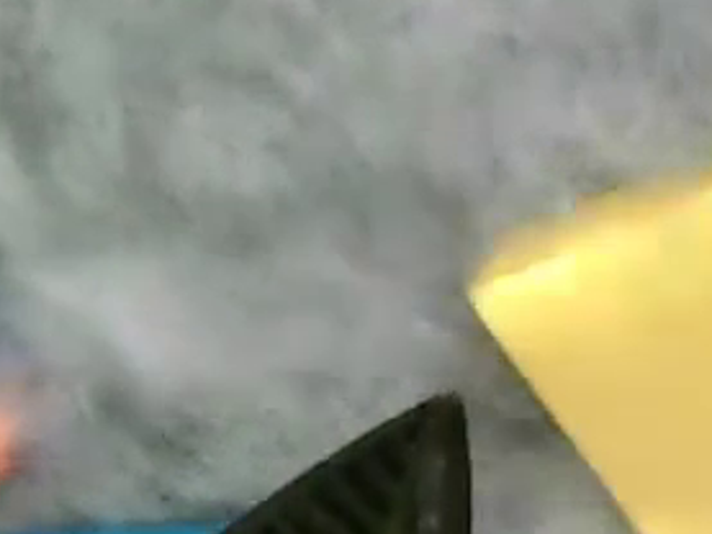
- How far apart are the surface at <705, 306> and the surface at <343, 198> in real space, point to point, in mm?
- I'd say 35 millimetres.
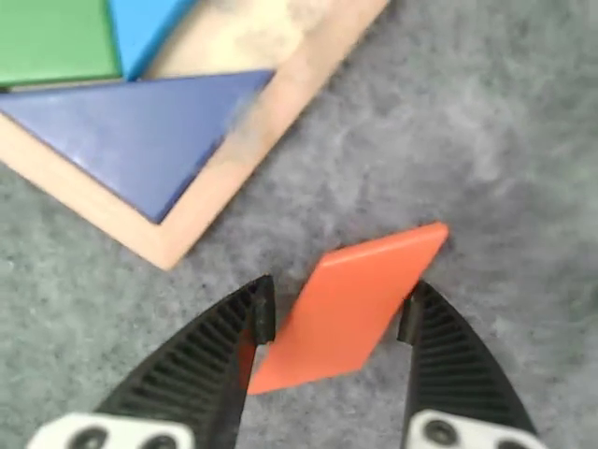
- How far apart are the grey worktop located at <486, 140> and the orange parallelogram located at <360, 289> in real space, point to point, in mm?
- I'd say 54 millimetres.
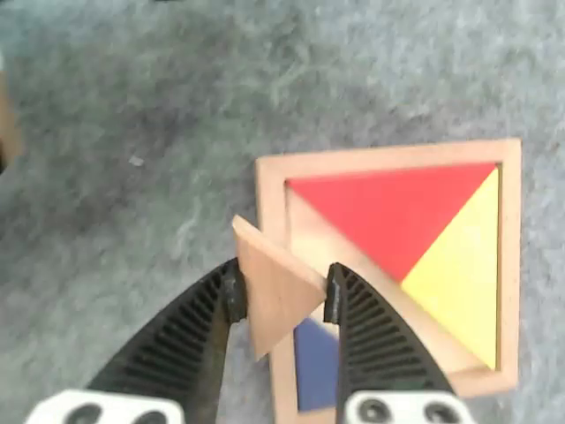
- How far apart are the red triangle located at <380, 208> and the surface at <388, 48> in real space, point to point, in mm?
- I'd say 72 millimetres.
